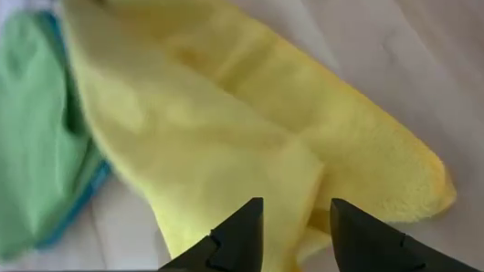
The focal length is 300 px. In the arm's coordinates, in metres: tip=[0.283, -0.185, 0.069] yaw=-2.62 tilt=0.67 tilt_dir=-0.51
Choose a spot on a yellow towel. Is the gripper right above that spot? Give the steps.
Yellow towel: at (227, 123)
Going straight down, the gripper lands at: (333, 215)
Offset right in the picture ≈ -0.053 m
Offset up in the picture ≈ 0.052 m
Picture right, in the arm's axes = (cos(yaw), sin(yaw)) = (cos(-2.62), sin(-2.62)) = (-0.867, -0.498)
Picture up, in the arm's axes = (-sin(yaw), cos(yaw)) = (0.498, -0.867)
Move = offset right × picture right + offset up × picture up = -0.053 × (-0.867, -0.498) + 0.052 × (0.498, -0.867) = (0.072, -0.019) m
New position = tip + move = (0.283, -0.185) + (0.072, -0.019) = (0.355, -0.204) m
Distance to move = √(0.072² + (-0.019)²) = 0.074 m
Lined up (within 0.02 m)? 0.074 ≥ 0.02, so no
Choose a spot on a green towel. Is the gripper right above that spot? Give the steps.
Green towel: at (39, 159)
Going straight down, the gripper lands at: (333, 215)
Offset right in the picture ≈ -0.244 m
Offset up in the picture ≈ 0.048 m
Picture right, in the arm's axes = (cos(yaw), sin(yaw)) = (cos(-2.62), sin(-2.62)) = (-0.867, -0.498)
Picture up, in the arm's axes = (-sin(yaw), cos(yaw)) = (0.498, -0.867)
Move = offset right × picture right + offset up × picture up = -0.244 × (-0.867, -0.498) + 0.048 × (0.498, -0.867) = (0.235, 0.080) m
New position = tip + move = (0.283, -0.185) + (0.235, 0.080) = (0.518, -0.105) m
Distance to move = √(0.235² + 0.080²) = 0.248 m
Lined up (within 0.02 m)? 0.248 ≥ 0.02, so no
